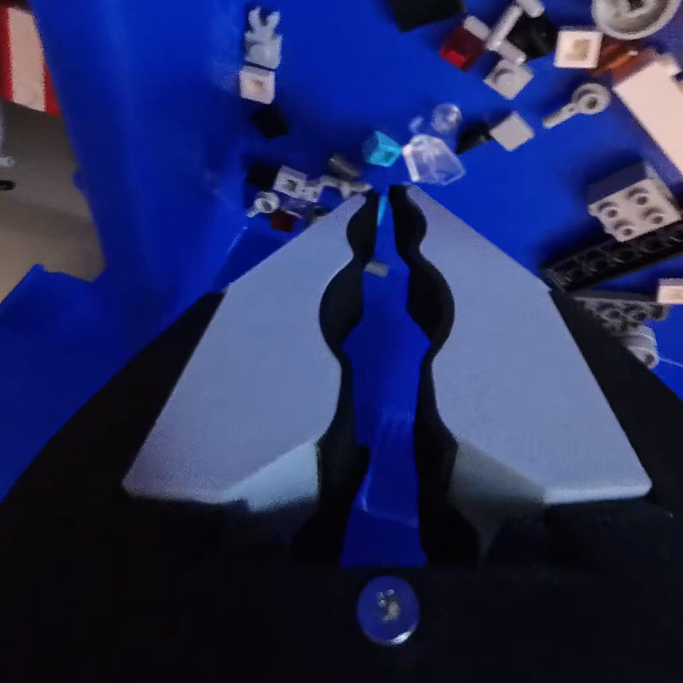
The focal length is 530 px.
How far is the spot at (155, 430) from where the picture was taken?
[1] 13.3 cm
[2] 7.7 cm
2
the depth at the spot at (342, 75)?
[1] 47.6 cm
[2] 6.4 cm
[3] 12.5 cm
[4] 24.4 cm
3
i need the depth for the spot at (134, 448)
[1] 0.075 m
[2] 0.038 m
1
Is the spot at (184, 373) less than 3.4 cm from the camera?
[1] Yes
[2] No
2
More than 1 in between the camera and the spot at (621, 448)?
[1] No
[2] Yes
2
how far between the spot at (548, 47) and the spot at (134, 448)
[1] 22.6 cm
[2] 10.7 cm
2
